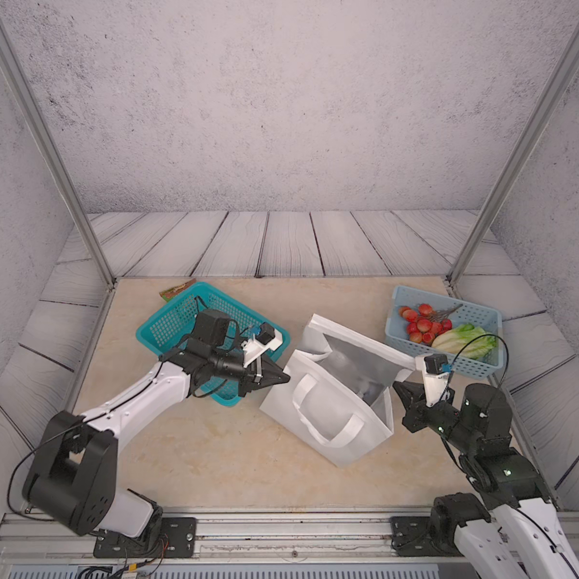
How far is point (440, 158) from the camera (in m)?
0.96
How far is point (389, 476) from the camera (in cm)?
83.0
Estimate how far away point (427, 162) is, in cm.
96.7
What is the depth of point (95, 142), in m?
0.92
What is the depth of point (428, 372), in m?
0.65
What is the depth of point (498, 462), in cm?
53.7
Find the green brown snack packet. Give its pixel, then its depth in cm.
(166, 294), 117.5 cm
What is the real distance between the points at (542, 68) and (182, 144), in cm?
83.8
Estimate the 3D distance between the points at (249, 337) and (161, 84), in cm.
61.3
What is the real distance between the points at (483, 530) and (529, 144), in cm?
87.2
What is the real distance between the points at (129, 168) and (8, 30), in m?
0.34
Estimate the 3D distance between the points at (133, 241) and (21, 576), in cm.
86.0
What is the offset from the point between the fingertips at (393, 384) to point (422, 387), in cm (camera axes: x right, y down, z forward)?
1.6, -1.7, -10.4
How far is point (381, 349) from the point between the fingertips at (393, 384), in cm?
10.7
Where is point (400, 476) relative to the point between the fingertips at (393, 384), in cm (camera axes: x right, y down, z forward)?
4.0, 22.5, 6.8
